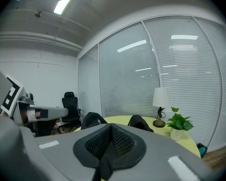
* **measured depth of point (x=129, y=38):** 903 millimeters
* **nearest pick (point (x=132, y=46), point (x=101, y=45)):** point (x=132, y=46)
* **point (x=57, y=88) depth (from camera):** 1545 millimeters
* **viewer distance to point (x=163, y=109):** 478 millimeters
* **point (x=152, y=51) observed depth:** 715 millimeters
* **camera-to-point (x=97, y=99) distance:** 1355 millimeters
